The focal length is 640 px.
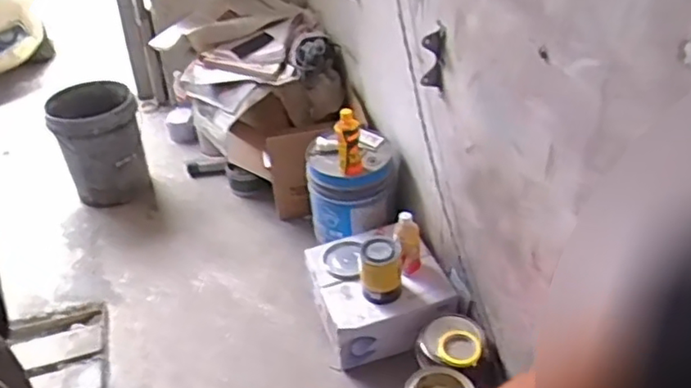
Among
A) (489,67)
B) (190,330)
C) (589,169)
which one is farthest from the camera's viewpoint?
(190,330)

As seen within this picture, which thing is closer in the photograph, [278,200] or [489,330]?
[489,330]

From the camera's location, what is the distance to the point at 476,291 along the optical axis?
5.145 ft

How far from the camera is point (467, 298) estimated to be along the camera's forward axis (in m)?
1.604

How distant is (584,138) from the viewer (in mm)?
1078

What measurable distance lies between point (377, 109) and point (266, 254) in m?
0.620

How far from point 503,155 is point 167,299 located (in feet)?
3.652

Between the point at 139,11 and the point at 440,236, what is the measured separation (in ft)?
5.573

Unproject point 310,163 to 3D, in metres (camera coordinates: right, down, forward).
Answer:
(-0.103, -0.091, 1.885)

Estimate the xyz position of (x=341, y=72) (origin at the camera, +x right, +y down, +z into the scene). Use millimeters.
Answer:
(-13, -442, 2318)

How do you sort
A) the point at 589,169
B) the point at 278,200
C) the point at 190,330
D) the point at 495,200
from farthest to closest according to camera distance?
the point at 278,200 → the point at 190,330 → the point at 495,200 → the point at 589,169

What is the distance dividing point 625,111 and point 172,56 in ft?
6.711

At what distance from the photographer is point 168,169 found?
2516 mm

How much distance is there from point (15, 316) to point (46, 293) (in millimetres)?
105

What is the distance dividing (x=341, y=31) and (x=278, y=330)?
3.394 ft

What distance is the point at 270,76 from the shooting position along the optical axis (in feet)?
7.771

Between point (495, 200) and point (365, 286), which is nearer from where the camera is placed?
point (495, 200)

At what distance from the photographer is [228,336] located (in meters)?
1.785

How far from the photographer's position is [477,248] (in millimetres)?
1541

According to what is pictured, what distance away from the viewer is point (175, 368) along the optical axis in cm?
170.1

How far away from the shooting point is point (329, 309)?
165.2cm

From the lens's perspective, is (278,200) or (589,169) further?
(278,200)

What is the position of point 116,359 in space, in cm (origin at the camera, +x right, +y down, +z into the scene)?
(-62.6, 45.3, 174.4)
